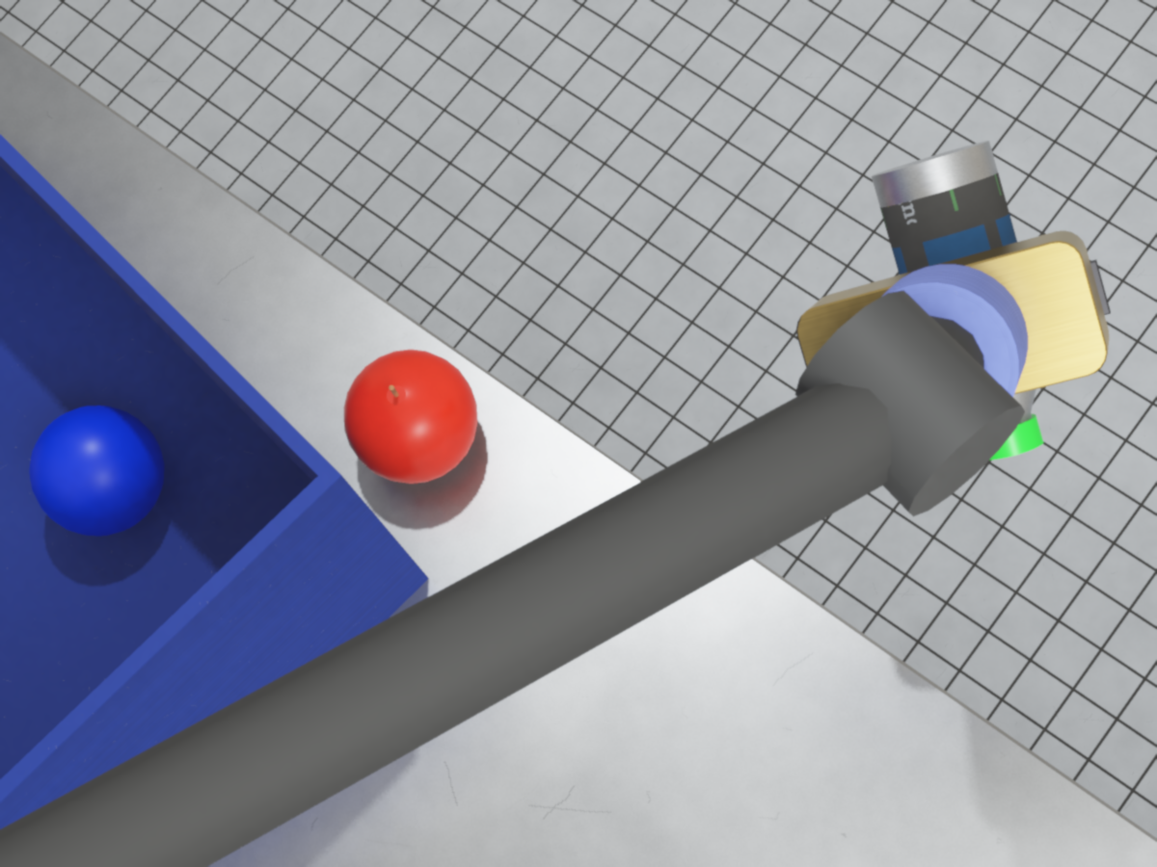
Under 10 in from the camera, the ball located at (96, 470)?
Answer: no
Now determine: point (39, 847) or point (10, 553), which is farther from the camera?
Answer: point (10, 553)
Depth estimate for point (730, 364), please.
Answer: 70.8 in
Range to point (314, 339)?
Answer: 39.3 in
